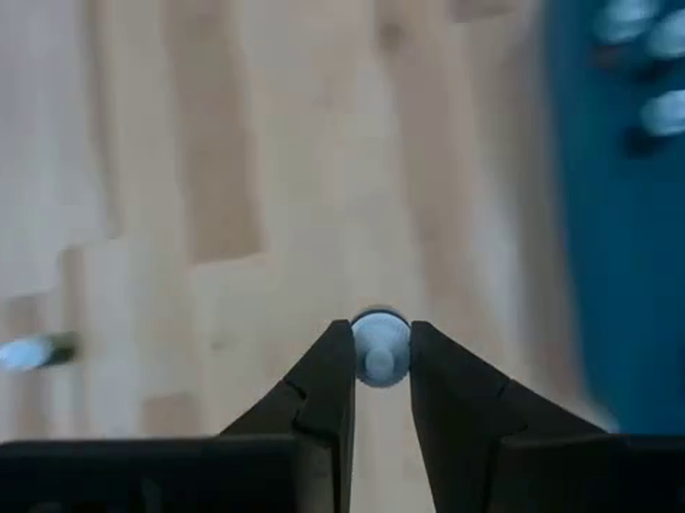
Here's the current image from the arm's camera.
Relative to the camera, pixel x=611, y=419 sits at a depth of 23.8 cm.
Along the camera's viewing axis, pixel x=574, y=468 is 4.3 cm out.
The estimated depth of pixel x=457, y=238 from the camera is 26.0 cm.
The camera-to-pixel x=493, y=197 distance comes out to 26.0 cm.
